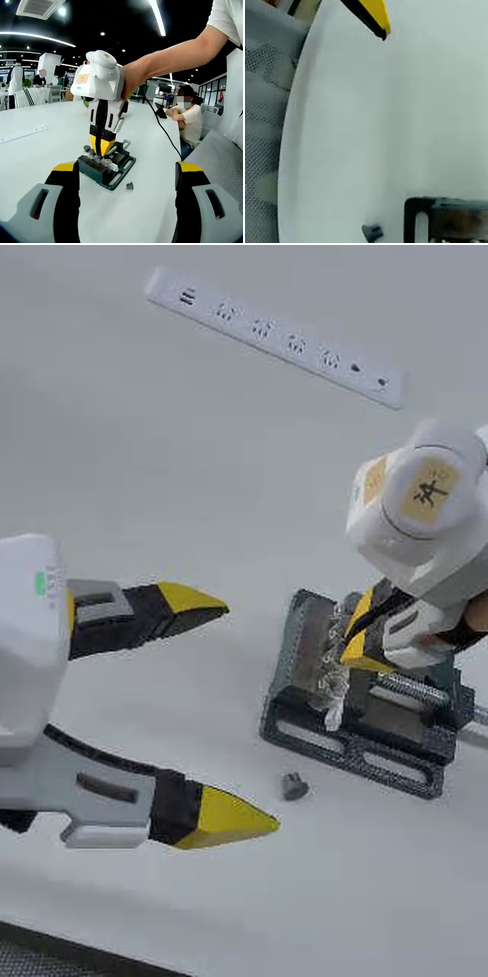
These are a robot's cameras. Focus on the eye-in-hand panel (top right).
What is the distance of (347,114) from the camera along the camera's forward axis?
23.9 cm

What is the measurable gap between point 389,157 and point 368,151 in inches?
0.83

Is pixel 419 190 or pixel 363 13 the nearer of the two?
pixel 363 13

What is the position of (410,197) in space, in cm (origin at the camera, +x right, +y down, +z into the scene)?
(3.5, 6.3, 19.1)

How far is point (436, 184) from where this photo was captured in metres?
0.184

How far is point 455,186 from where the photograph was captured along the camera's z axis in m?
0.177

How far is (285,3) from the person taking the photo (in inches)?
59.99

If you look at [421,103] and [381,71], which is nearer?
[421,103]

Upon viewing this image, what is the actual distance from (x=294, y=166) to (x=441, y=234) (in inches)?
7.02

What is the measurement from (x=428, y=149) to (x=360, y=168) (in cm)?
6.5

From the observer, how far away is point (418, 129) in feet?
0.665

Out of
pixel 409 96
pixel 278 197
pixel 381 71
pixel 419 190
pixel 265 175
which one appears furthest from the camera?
pixel 265 175

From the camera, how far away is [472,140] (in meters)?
0.180

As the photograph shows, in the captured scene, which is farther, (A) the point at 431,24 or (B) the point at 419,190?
(A) the point at 431,24

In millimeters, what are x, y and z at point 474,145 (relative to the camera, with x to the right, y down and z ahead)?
(87, 19, 178)

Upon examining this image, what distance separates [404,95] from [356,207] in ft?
0.362

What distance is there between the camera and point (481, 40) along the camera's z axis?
0.656 feet

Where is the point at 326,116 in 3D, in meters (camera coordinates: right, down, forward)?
(-0.042, -0.005, 0.250)

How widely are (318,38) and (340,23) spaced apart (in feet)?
0.111

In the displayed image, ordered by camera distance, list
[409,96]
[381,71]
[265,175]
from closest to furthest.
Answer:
[409,96], [381,71], [265,175]

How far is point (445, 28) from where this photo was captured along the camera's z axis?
21.9 centimetres

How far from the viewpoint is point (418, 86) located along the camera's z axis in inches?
8.41
